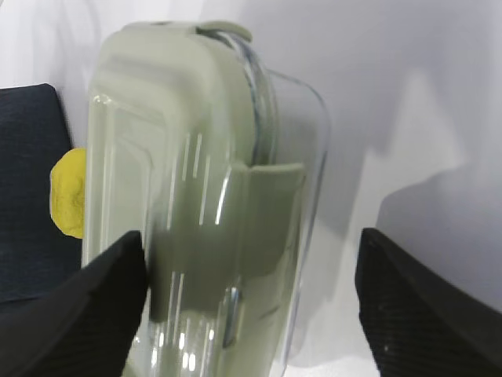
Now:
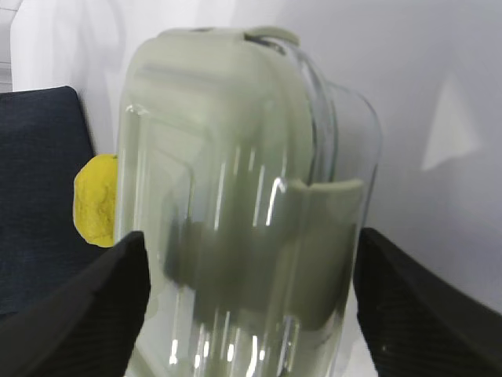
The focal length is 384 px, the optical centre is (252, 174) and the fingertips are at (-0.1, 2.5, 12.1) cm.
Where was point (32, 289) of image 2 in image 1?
[11, 281]
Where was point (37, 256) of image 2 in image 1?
[15, 248]
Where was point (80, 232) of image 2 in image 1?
[56, 223]
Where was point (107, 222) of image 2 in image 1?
[82, 213]
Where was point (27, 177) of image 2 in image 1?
[5, 171]
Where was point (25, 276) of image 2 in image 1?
[4, 268]
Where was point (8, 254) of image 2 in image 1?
out of view
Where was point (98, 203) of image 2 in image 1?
[73, 194]
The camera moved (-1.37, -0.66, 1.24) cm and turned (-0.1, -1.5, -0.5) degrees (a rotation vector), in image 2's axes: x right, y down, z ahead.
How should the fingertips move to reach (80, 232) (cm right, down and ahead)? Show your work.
Same point in image 1: (56, 223)
Lens distortion: small, but the point shifts too little to triangulate reliably
Depth by eye ≈ 27.6 cm
Right of the camera = (x − centre x) × depth ÷ focal length = (80 − 252) × 27.6 ÷ 384 = -12.4 cm
Down from the camera = (y − centre y) × depth ÷ focal length = (232 − 174) × 27.6 ÷ 384 = 4.2 cm
Offset = (right, down, depth) − fingertips = (-12.4, 4.2, 27.6) − (-0.1, 2.5, 12.1) = (-12.3, 1.7, 15.5) cm
Between the fingers? no
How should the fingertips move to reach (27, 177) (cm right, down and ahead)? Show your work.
Same point in image 1: (5, 171)
Lens distortion: small
With the camera's turn undone = (5, 171) rotated by (0.1, 1.5, 0.5) degrees = (19, 168)
Disparity in y = 168 − 177 = -9 px, too small to triangulate
Depth by eye ≈ 31.4 cm
Right of the camera ≈ -18.2 cm
Down from the camera ≈ 0.2 cm
Offset = (right, down, depth) − fingertips = (-18.2, 0.2, 31.4) − (-0.1, 2.5, 12.1) = (-18.1, -2.3, 19.3) cm
Between the fingers? no
